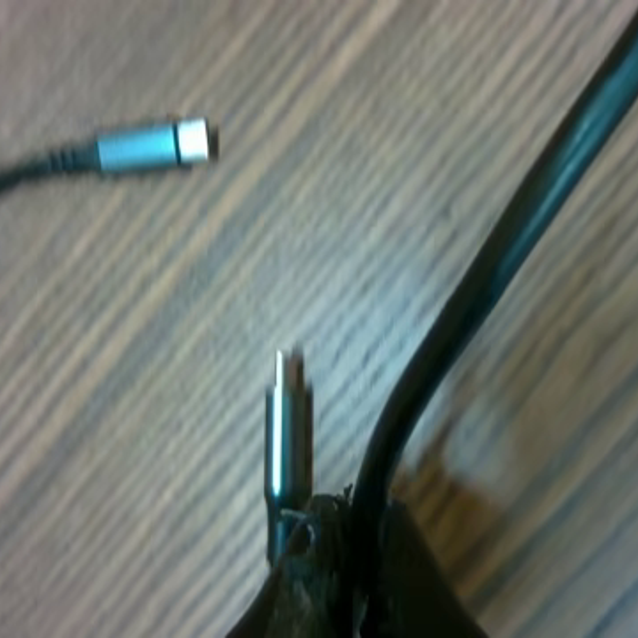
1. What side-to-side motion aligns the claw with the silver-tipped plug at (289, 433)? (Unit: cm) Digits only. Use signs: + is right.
-1.8
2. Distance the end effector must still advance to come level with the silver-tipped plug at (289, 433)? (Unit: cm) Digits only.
3.2
